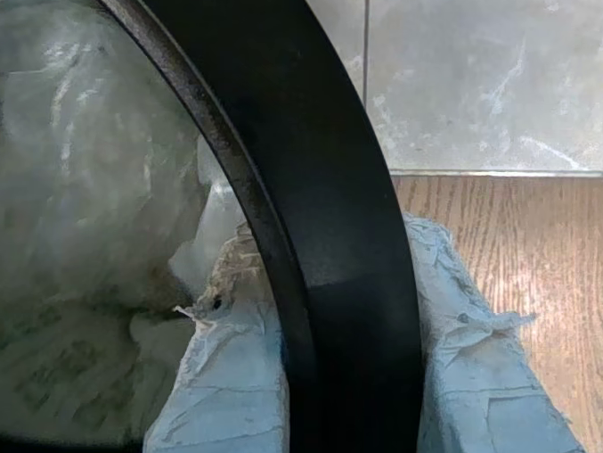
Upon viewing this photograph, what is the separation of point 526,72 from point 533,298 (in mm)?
215

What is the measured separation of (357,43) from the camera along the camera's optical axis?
1.696 ft

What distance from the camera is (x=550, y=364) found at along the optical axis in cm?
58.5

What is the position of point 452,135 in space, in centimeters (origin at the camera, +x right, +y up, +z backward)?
(13.8, 8.3, -53.6)

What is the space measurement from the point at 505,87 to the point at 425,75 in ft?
0.24

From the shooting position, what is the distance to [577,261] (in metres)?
0.56

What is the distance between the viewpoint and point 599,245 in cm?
56.2

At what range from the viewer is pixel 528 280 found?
1.858 feet

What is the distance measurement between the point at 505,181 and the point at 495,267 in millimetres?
83

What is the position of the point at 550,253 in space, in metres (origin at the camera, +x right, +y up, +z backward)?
(0.243, -0.027, -0.562)

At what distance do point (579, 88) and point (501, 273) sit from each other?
0.597 feet

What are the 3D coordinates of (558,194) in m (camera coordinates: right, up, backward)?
(0.244, 0.029, -0.551)

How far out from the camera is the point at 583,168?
545 mm

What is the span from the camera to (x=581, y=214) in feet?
1.82

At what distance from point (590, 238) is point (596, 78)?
0.490ft

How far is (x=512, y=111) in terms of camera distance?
534 mm

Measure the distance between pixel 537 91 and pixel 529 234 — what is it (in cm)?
13.2

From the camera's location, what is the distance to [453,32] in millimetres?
520
